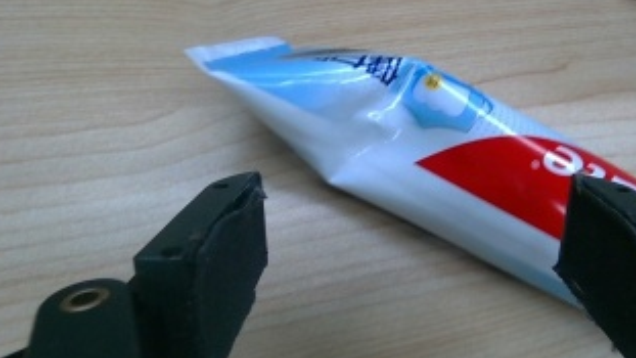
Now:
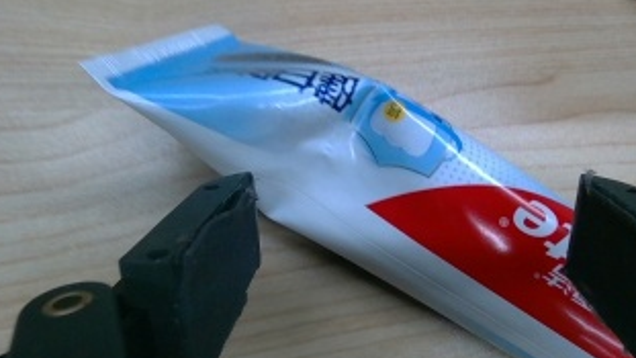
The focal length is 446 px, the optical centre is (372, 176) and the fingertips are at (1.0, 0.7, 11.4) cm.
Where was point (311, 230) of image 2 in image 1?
[369, 191]
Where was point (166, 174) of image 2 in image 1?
[240, 156]
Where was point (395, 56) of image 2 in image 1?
[425, 55]
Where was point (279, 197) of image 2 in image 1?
[337, 163]
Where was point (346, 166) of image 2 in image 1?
[394, 131]
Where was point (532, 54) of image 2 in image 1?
[545, 47]
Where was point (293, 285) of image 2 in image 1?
[354, 244]
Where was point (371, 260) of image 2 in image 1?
[423, 213]
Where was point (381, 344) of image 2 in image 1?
[435, 293]
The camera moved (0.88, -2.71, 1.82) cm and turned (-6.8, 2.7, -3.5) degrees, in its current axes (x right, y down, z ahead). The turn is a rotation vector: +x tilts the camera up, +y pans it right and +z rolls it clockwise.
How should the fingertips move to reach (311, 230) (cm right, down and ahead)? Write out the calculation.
Match in image 1: (369, 191)
Lens distortion: small
With the camera's turn undone = (369, 191) rotated by (6.8, -2.7, 3.5) degrees = (349, 137)
Disparity in y = 137 - 230 = -93 px
Pixels from centre = 137 - 176 = -39 px
Depth = (focal length * move down - pixels from centre * move ahead) / disparity = (446 * (-2.71) - (-39) * 1.82) / (-93) = (-1208.66 - (-70.98)) / (-93) = -1137.68 / (-93) = 12.2 cm
Right of the camera = (x - centre x) * depth / focal length = (311 - 372) * 12.2 / 446 = -1.7 cm
Down from the camera = (y - centre y) * depth / focal length = (230 - 176) * 12.2 / 446 = 1.5 cm
Offset = (right, down, depth) - fingertips = (-1.7, 1.5, 12.2) - (1.0, 0.7, 11.4) = (-2.7, 0.8, 0.8) cm
Would closing now pinch that exact spot? maybe
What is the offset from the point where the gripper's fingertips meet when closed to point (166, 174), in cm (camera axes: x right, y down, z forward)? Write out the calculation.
Match in image 1: (240, 156)
Lens distortion: small
With the camera's turn undone = (240, 156) rotated by (6.8, -2.7, 3.5) degrees = (218, 93)
Disparity in y = 93 - 174 = -81 px
Pixels from centre = 93 - 176 = -83 px
Depth = (focal length * move down - pixels from centre * move ahead) / disparity = (446 * (-2.71) - (-83) * 1.82) / (-81) = (-1208.66 - (-151.06)) / (-81) = -1057.6 / (-81) = 13.1 cm
Right of the camera = (x - centre x) * depth / focal length = (166 - 372) * 13.1 / 446 = -6.1 cm
Down from the camera = (y - centre y) * depth / focal length = (174 - 176) * 13.1 / 446 = -0.1 cm
Offset = (right, down, depth) - fingertips = (-6.1, -0.1, 13.1) - (1.0, 0.7, 11.4) = (-7.1, -0.8, 1.7) cm
Would closing now pinch that exact spot? no
